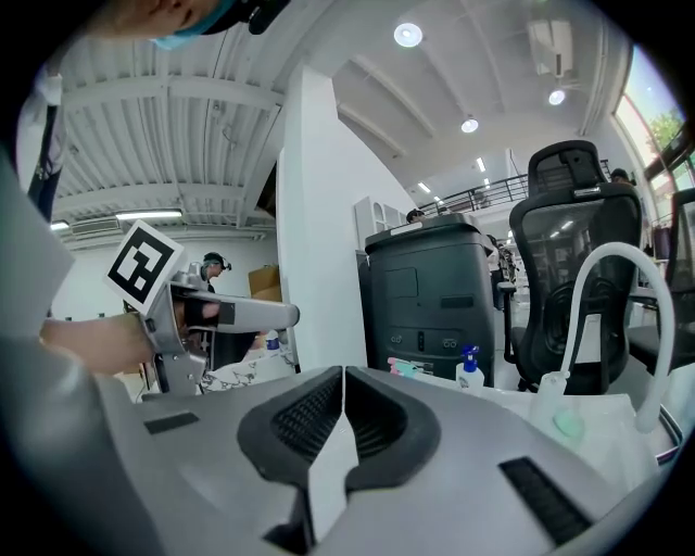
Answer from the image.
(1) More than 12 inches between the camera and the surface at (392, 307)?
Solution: yes
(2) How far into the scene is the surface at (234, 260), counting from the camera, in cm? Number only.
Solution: 346.5
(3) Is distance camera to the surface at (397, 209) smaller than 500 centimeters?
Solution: yes
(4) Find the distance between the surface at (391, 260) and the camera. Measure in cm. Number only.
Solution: 70.1
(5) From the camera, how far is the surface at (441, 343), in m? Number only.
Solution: 0.560
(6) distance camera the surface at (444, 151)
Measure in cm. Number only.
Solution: 403.0
